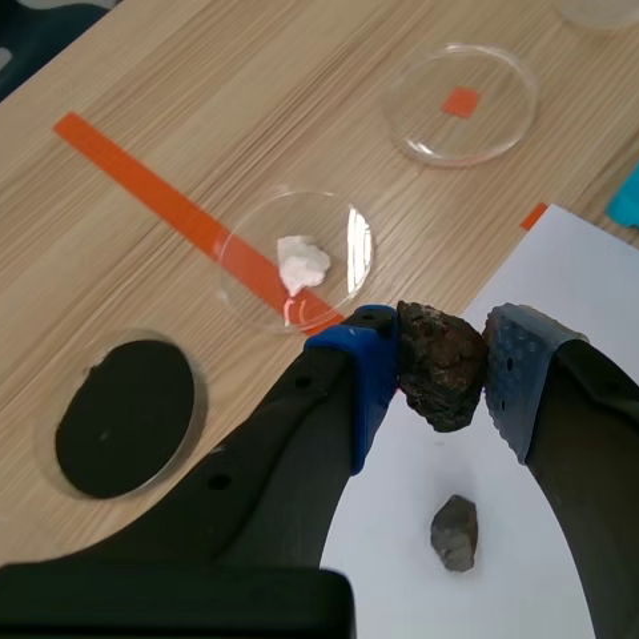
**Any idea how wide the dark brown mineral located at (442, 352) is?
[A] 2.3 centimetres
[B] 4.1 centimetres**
A

